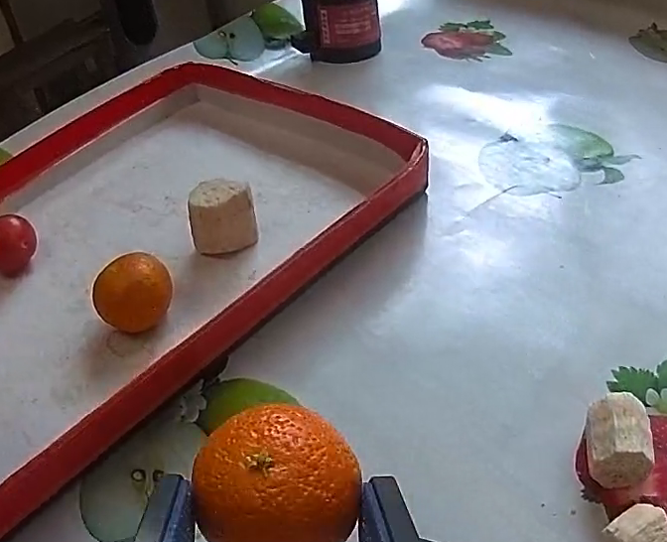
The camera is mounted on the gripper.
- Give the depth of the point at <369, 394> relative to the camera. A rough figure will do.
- 23 cm.
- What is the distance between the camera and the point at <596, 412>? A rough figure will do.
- 20 cm.
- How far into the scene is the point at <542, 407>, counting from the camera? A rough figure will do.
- 22 cm.
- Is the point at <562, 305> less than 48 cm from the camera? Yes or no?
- Yes.
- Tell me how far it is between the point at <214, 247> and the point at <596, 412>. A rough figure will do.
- 18 cm.
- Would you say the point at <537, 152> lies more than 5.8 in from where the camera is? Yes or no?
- Yes.
